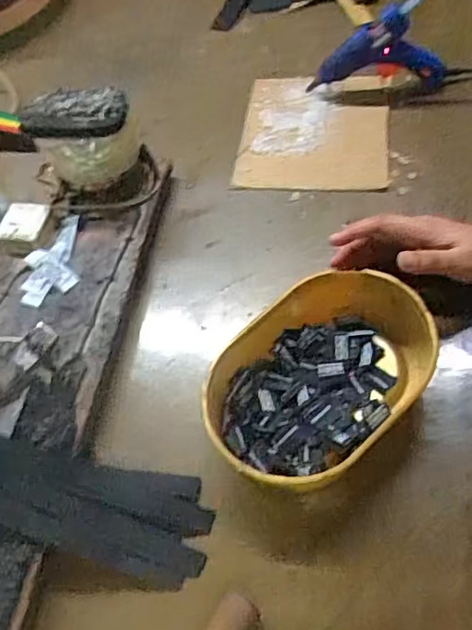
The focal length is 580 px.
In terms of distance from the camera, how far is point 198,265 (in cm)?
57.2

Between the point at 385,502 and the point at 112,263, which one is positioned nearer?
the point at 385,502

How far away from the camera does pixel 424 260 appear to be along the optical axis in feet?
1.497

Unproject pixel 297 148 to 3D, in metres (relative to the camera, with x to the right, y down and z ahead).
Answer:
(0.066, -0.178, 0.631)

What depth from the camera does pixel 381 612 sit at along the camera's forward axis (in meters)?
0.393

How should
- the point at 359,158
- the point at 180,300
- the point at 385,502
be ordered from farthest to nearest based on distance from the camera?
the point at 359,158, the point at 180,300, the point at 385,502

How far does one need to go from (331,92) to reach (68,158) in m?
0.303

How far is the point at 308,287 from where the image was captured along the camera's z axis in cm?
47.9

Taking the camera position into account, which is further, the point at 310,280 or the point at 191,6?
the point at 191,6

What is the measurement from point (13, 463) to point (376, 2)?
69.9cm

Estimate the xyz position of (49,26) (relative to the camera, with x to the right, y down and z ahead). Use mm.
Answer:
(-259, -400, 815)

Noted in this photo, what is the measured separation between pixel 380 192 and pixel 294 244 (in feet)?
0.334

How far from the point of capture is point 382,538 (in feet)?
1.379

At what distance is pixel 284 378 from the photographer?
472 millimetres

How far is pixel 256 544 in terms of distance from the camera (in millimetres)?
428

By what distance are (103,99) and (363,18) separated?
0.418 meters

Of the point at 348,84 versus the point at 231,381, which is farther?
the point at 348,84

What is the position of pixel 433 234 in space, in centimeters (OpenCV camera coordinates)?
(15.8, -6.5, 47.3)

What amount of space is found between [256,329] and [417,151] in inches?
10.96

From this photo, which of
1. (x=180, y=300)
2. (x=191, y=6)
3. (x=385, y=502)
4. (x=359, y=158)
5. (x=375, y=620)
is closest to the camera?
(x=375, y=620)

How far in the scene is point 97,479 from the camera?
17.34 inches

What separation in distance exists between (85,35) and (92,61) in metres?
0.036

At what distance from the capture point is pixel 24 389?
0.452 meters
